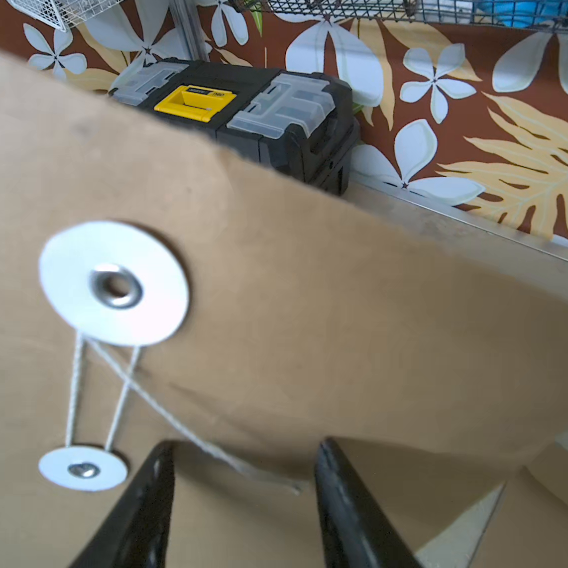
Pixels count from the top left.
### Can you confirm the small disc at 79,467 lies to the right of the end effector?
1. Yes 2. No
2

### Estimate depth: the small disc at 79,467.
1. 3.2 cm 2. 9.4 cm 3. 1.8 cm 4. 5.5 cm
2

